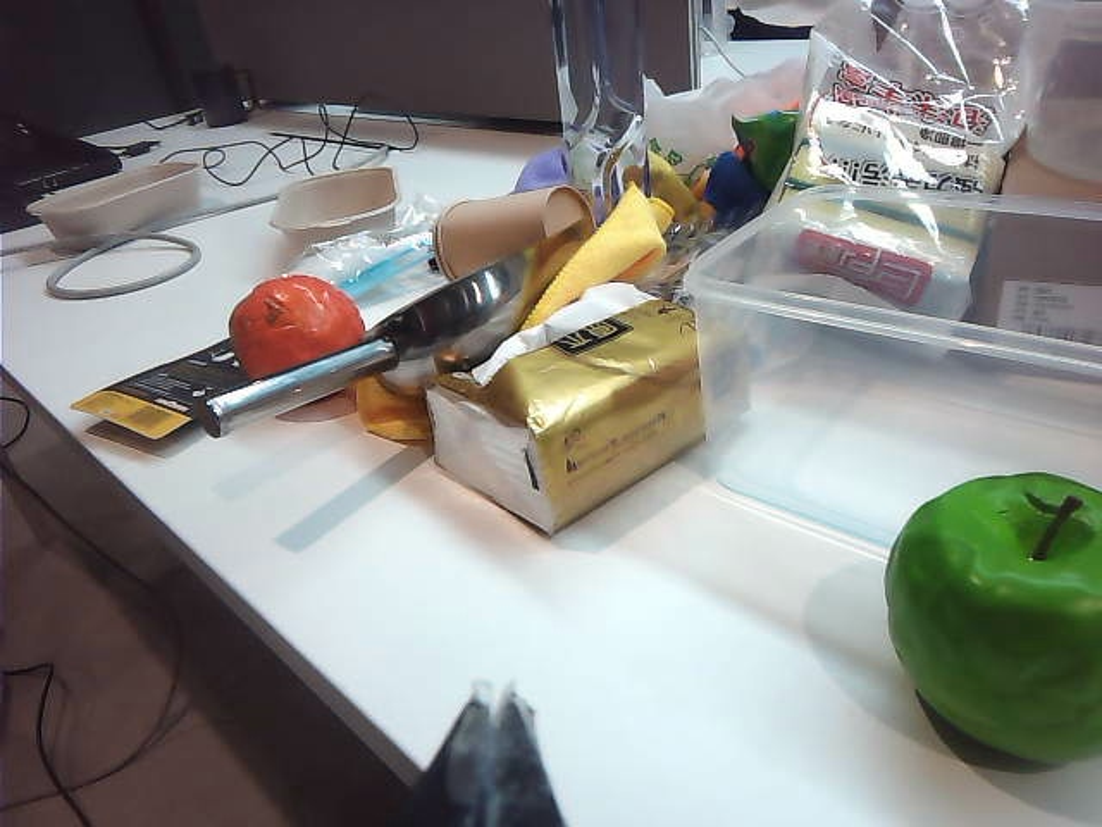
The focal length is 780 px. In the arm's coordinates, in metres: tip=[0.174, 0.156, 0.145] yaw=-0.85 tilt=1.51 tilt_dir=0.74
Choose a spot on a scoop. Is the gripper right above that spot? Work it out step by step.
Scoop: at (396, 336)
Where the gripper would land: below the image
Offset right in the image ≈ -0.088 m
Offset up in the image ≈ 0.303 m
Image right, in the arm's axes = (cos(yaw), sin(yaw)) = (cos(-0.85), sin(-0.85)) = (0.660, -0.751)
Image up, in the arm's axes = (-sin(yaw), cos(yaw)) = (0.751, 0.660)
Move = offset right × image right + offset up × image up = -0.088 × (0.660, -0.751) + 0.303 × (0.751, 0.660) = (0.169, 0.266) m
Goal = tip + move = (0.174, 0.156) + (0.169, 0.266) = (0.343, 0.422) m
Distance to move = √(0.169² + 0.266²) = 0.315 m
Lined up (within 0.02 m)? 0.315 ≥ 0.02, so no
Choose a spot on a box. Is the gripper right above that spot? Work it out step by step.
Box: at (896, 328)
Where the gripper would land: below the image
Offset right in the image ≈ 0.118 m
Offset up in the image ≈ 0.171 m
Image right, in the arm's axes = (cos(yaw), sin(yaw)) = (cos(-0.85), sin(-0.85)) = (0.660, -0.751)
Image up, in the arm's axes = (-sin(yaw), cos(yaw)) = (0.751, 0.660)
Move = offset right × image right + offset up × image up = 0.118 × (0.660, -0.751) + 0.171 × (0.751, 0.660) = (0.206, 0.024) m
Goal = tip + move = (0.174, 0.156) + (0.206, 0.024) = (0.380, 0.180) m
Distance to move = √(0.206² + 0.024²) = 0.207 m
Lined up (within 0.02 m)? 0.207 ≥ 0.02, so no
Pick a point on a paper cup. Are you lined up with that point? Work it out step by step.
Paper cup: at (508, 224)
Where the gripper would land: below the image
Offset right in the image ≈ -0.035 m
Offset up in the image ≈ 0.447 m
Image right, in the arm's axes = (cos(yaw), sin(yaw)) = (cos(-0.85), sin(-0.85)) = (0.660, -0.751)
Image up, in the arm's axes = (-sin(yaw), cos(yaw)) = (0.751, 0.660)
Move = offset right × image right + offset up × image up = -0.035 × (0.660, -0.751) + 0.447 × (0.751, 0.660) = (0.313, 0.321) m
Goal = tip + move = (0.174, 0.156) + (0.313, 0.321) = (0.487, 0.477) m
Distance to move = √(0.313² + 0.321²) = 0.448 m
Lined up (within 0.02 m)? 0.448 ≥ 0.02, so no
